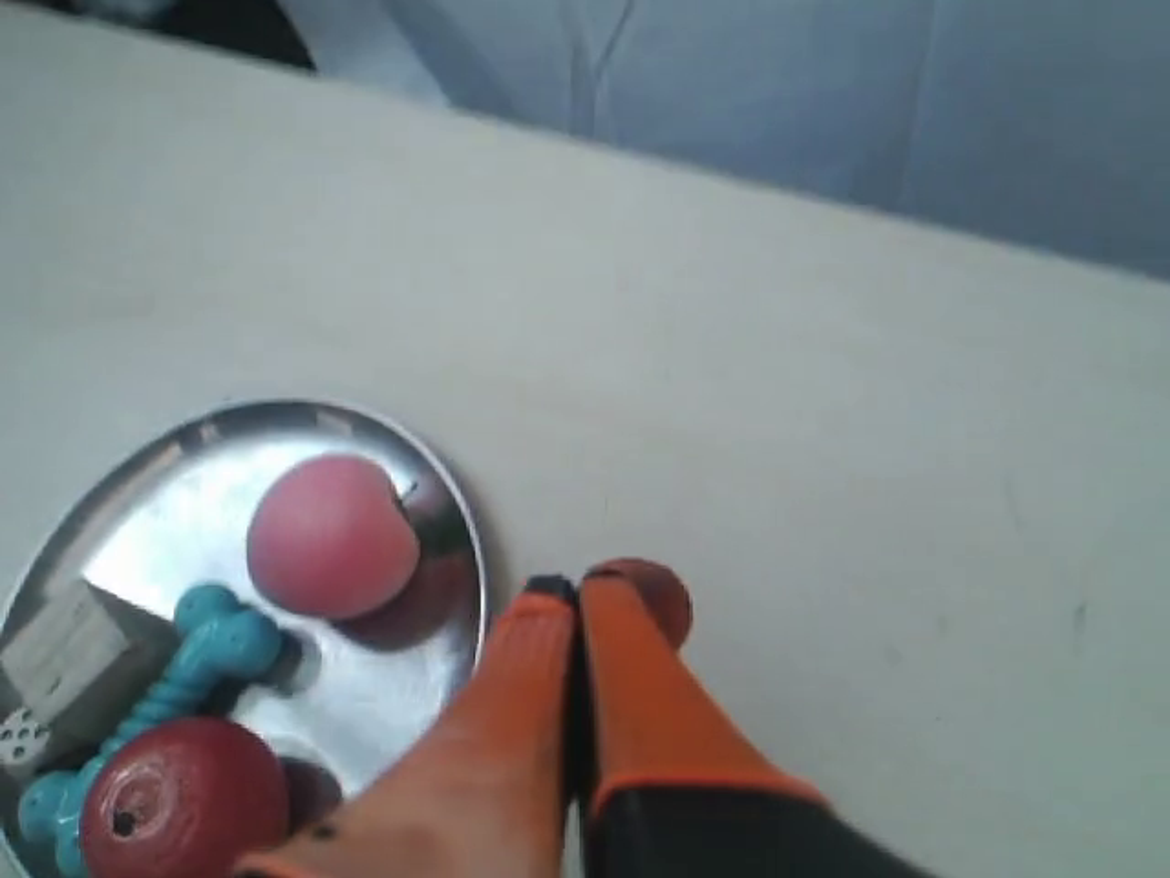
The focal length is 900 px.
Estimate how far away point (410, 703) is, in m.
0.433
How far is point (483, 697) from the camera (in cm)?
8.5
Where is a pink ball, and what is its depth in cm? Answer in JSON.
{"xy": [335, 535], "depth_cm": 40.8}
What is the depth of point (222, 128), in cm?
64.0
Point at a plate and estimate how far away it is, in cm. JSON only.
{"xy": [165, 492], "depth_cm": 50.1}
